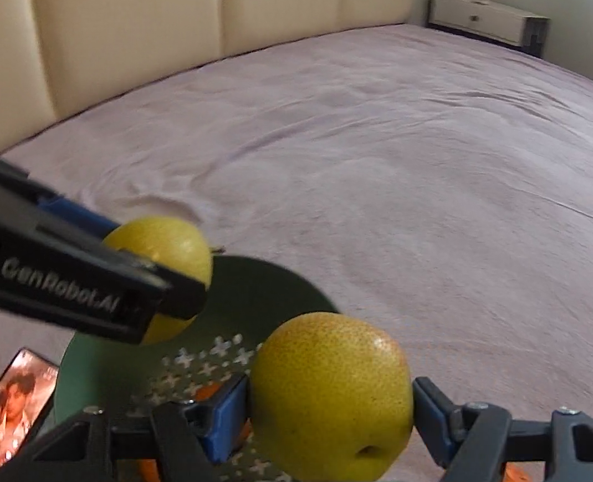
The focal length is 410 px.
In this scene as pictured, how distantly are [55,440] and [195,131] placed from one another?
65.7cm

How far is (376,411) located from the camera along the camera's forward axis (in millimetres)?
107

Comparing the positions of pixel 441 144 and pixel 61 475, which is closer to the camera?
pixel 61 475

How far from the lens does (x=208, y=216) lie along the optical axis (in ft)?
1.577

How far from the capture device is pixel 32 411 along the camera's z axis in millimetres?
280

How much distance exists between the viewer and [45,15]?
646mm

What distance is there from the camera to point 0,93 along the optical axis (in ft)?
2.154

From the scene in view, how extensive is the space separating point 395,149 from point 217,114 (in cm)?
32.8

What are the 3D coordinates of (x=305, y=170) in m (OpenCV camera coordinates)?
(0.011, -0.095, 0.557)

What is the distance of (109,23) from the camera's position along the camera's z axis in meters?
0.761

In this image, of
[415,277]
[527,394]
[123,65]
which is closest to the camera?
[527,394]

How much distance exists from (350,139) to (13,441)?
584mm

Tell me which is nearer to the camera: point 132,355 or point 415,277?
point 132,355

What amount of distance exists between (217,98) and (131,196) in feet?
1.182

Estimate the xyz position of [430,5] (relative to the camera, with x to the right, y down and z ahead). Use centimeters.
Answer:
(60.2, -114.3, 168.5)

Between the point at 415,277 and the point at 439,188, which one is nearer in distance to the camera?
the point at 415,277

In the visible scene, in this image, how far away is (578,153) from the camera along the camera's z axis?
62.3cm

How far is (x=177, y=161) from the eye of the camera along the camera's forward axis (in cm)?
59.3

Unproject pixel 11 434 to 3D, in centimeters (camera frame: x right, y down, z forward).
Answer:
(-24.5, 15.1, 26.0)

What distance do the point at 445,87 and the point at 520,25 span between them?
3.331 ft

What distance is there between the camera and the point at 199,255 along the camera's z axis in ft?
0.643

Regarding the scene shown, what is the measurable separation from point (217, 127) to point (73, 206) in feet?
1.739

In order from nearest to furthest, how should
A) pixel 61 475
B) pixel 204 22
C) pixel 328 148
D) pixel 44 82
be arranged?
pixel 61 475 → pixel 328 148 → pixel 44 82 → pixel 204 22
